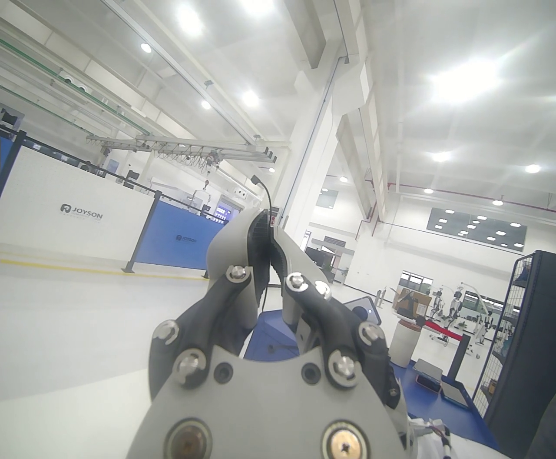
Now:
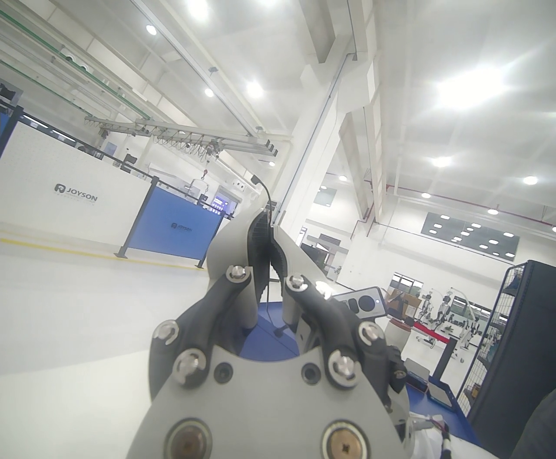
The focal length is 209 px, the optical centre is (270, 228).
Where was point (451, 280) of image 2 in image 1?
[461, 274]
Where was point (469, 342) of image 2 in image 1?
[484, 337]
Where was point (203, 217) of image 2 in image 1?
[206, 227]
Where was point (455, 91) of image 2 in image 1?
[449, 86]
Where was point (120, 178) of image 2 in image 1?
[124, 194]
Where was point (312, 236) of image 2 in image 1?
[316, 239]
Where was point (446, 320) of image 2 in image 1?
[459, 316]
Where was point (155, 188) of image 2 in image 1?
[158, 202]
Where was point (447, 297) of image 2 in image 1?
[458, 293]
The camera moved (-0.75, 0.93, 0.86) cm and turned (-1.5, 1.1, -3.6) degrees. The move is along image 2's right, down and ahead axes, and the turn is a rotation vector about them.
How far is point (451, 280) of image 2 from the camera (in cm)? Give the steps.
Same point in image 1: (461, 274)
Lens distortion: too large to triangulate
Estimated depth ≈ 611.9 cm
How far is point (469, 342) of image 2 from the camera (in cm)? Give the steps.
Same point in image 1: (484, 337)
Lens distortion: too large to triangulate
Estimated depth ≈ 520.0 cm
